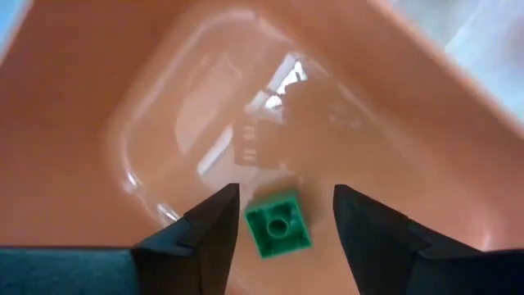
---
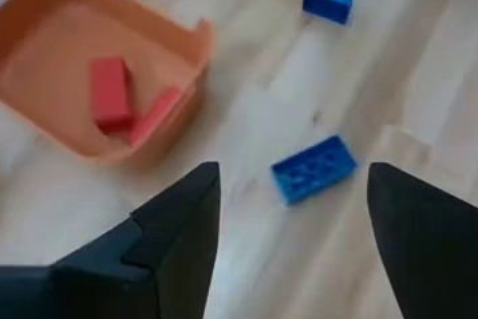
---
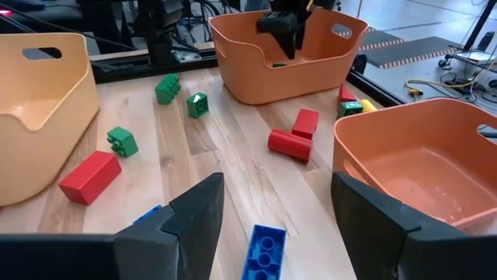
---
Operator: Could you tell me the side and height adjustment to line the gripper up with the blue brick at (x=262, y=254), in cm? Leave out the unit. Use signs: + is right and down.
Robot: (-0.1, 12.1)
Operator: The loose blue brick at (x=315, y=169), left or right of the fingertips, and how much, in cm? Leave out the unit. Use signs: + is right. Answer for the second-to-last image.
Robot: 4.0
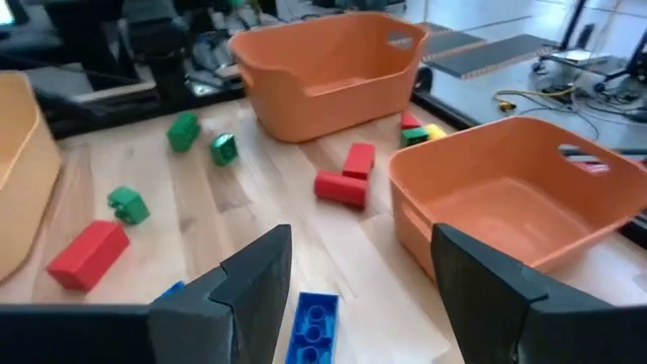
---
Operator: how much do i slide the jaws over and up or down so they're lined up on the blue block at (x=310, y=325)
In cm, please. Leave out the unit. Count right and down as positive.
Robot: (-2.3, 13.0)
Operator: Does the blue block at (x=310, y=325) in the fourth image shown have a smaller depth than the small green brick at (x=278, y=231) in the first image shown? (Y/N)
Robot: N
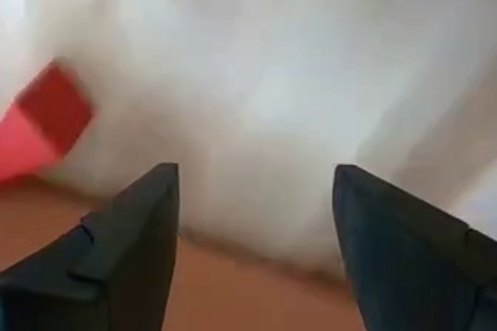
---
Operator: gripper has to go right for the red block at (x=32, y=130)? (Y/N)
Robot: N
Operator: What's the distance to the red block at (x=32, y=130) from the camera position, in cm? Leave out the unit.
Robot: 16.2
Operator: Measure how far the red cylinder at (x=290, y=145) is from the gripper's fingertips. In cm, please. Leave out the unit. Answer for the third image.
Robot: 24.5
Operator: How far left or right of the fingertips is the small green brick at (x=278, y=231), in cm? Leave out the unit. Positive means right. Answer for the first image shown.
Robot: -0.2
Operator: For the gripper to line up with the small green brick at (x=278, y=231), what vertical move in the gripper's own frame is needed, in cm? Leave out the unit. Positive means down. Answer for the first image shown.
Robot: 4.3
